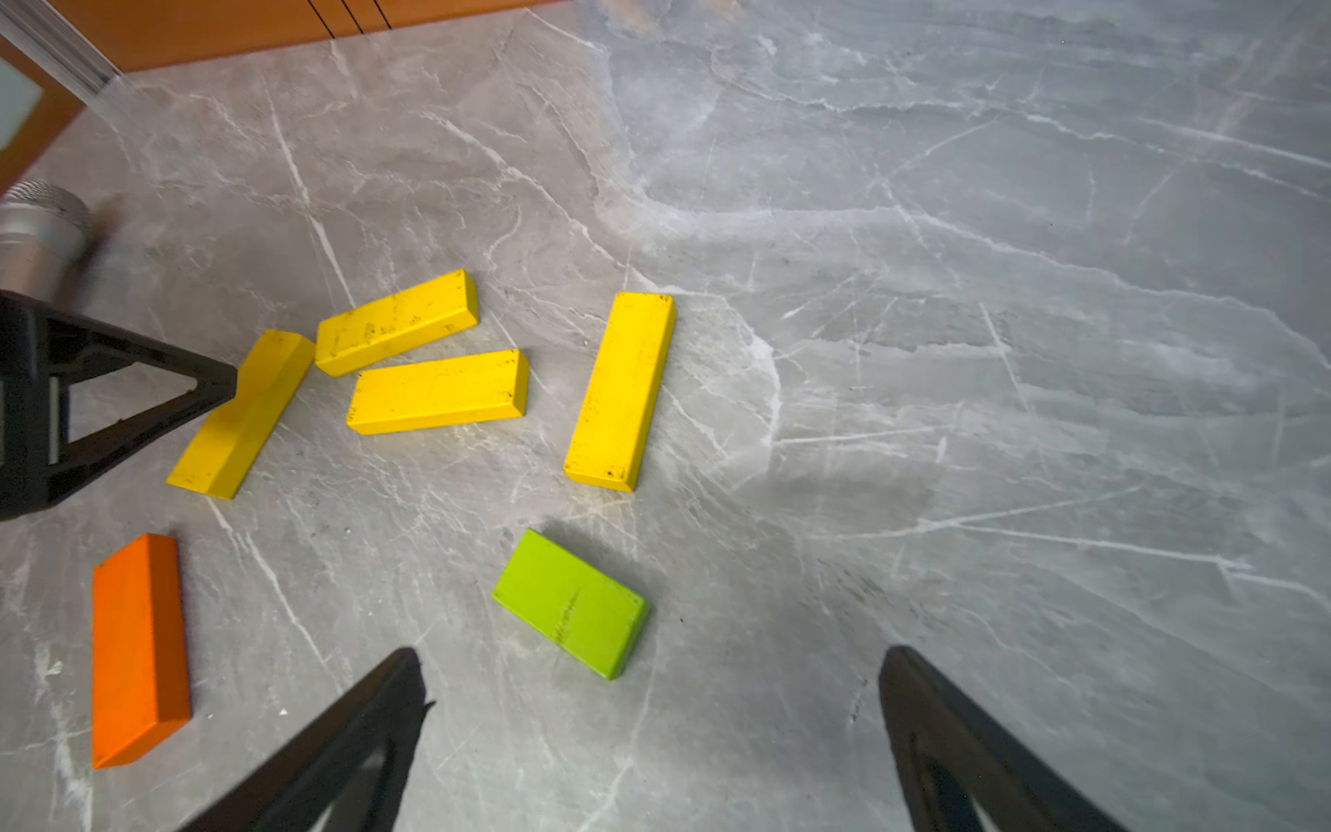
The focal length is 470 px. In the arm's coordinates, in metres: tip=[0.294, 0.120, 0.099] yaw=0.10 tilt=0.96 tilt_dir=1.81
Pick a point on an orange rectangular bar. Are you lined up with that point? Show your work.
Orange rectangular bar: at (141, 674)
Where the gripper would land if it went straight down: (701, 671)
Offset right in the picture ≈ -0.240 m
Offset up in the picture ≈ -0.003 m
Picture right, in the arm's axes = (cos(yaw), sin(yaw)) = (cos(0.10), sin(0.10)) = (0.995, 0.100)
Picture up, in the arm's axes = (-sin(yaw), cos(yaw)) = (-0.100, 0.995)
Move = offset right × picture right + offset up × picture up = -0.240 × (0.995, 0.100) + (-0.003) × (-0.100, 0.995) = (-0.238, -0.027) m
Goal = tip + move = (0.294, 0.120) + (-0.238, -0.027) = (0.056, 0.093) m
Length of the move = √((-0.238)² + (-0.027)²) = 0.240 m
Lined up (within 0.02 m)? 0.240 ≥ 0.02, so no
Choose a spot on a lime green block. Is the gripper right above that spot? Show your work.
Lime green block: at (552, 591)
Where the gripper would land if it went straight down: (701, 671)
Offset right in the picture ≈ -0.056 m
Offset up in the picture ≈ 0.026 m
Picture right, in the arm's axes = (cos(yaw), sin(yaw)) = (cos(0.10), sin(0.10)) = (0.995, 0.100)
Picture up, in the arm's axes = (-sin(yaw), cos(yaw)) = (-0.100, 0.995)
Move = offset right × picture right + offset up × picture up = -0.056 × (0.995, 0.100) + 0.026 × (-0.100, 0.995) = (-0.058, 0.020) m
Goal = tip + move = (0.294, 0.120) + (-0.058, 0.020) = (0.236, 0.140) m
Length of the move = √((-0.058)² + 0.020²) = 0.061 m
Lined up (within 0.02 m)? 0.061 ≥ 0.02, so no
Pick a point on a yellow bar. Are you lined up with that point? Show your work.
Yellow bar: at (409, 319)
Where the gripper would land if it went straight down: (701, 671)
Offset right in the picture ≈ -0.153 m
Offset up in the picture ≈ 0.160 m
Picture right, in the arm's axes = (cos(yaw), sin(yaw)) = (cos(0.10), sin(0.10)) = (0.995, 0.100)
Picture up, in the arm's axes = (-sin(yaw), cos(yaw)) = (-0.100, 0.995)
Move = offset right × picture right + offset up × picture up = -0.153 × (0.995, 0.100) + 0.160 × (-0.100, 0.995) = (-0.168, 0.144) m
Goal = tip + move = (0.294, 0.120) + (-0.168, 0.144) = (0.126, 0.264) m
Length of the move = √((-0.168)² + 0.144²) = 0.221 m
Lined up (within 0.02 m)? 0.221 ≥ 0.02, so no
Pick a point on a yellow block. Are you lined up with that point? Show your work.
Yellow block: at (215, 463)
Where the gripper would land if it went straight down: (701, 671)
Offset right in the picture ≈ -0.245 m
Offset up in the picture ≈ 0.087 m
Picture right, in the arm's axes = (cos(yaw), sin(yaw)) = (cos(0.10), sin(0.10)) = (0.995, 0.100)
Picture up, in the arm's axes = (-sin(yaw), cos(yaw)) = (-0.100, 0.995)
Move = offset right × picture right + offset up × picture up = -0.245 × (0.995, 0.100) + 0.087 × (-0.100, 0.995) = (-0.252, 0.062) m
Goal = tip + move = (0.294, 0.120) + (-0.252, 0.062) = (0.042, 0.182) m
Length of the move = √((-0.252)² + 0.062²) = 0.260 m
Lined up (within 0.02 m)? 0.260 ≥ 0.02, so no
